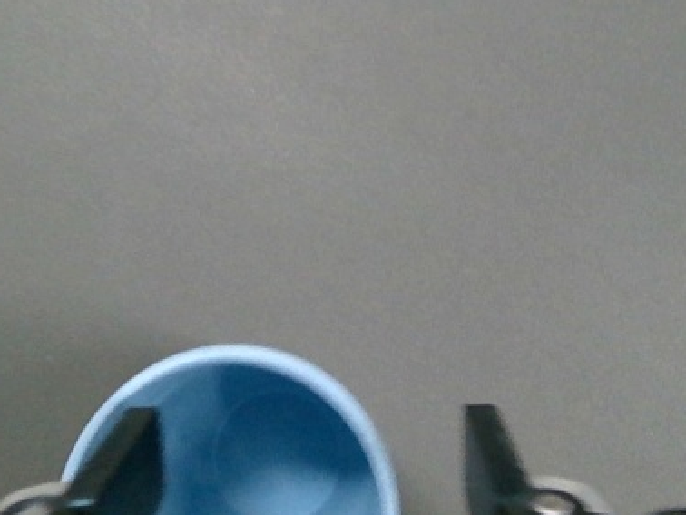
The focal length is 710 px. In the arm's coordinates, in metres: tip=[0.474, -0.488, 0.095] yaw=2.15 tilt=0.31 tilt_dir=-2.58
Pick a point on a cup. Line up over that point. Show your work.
Cup: at (262, 485)
Going straight down, the gripper lands at: (328, 430)
Error right in the image ≈ -0.022 m
Error up in the image ≈ -0.018 m
Image right, in the arm's axes = (cos(yaw), sin(yaw)) = (cos(2.15), sin(2.15)) = (-0.547, 0.837)
Image up, in the arm's axes = (-sin(yaw), cos(yaw)) = (-0.837, -0.547)
Move = error right · image right + error up · image up = -0.022 · (-0.547, 0.837) + (-0.018) · (-0.837, -0.547) = (0.027, -0.009) m
New position = tip + move = (0.474, -0.488) + (0.027, -0.009) = (0.501, -0.497) m
Distance to move = √(0.027² + (-0.009)²) = 0.028 m
Lined up before the move (within 0.02 m)? 0.028 ≥ 0.02, so no
